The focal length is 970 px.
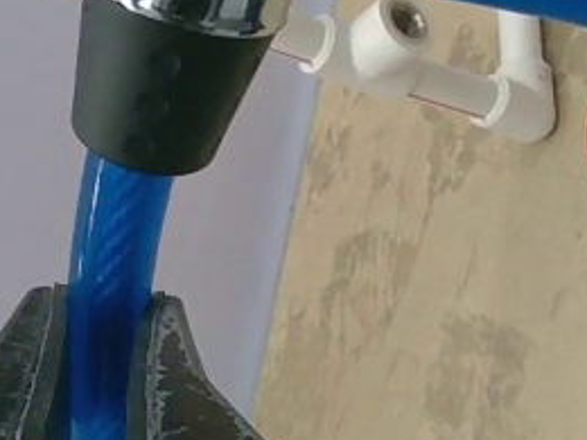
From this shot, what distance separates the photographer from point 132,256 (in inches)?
4.96

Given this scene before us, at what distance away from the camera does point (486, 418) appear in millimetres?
614

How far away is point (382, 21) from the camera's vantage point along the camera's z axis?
0.513m

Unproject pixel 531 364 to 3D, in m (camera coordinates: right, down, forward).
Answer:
(0.135, 0.083, 0.594)

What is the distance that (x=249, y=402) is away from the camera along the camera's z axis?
857 millimetres

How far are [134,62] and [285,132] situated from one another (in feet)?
2.563

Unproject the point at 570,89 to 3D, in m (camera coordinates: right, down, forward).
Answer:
(0.166, -0.081, 0.616)

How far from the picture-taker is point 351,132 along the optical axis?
0.813m

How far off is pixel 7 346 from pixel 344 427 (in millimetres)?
635

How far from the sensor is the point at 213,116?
0.113 m

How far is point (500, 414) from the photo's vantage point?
60.5 cm

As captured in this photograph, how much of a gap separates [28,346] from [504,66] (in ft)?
1.798

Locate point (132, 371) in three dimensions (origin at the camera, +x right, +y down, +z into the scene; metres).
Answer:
(-0.021, 0.019, 0.121)

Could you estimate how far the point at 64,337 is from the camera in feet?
0.394

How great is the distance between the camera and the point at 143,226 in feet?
0.409

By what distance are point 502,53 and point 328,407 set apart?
0.967ft
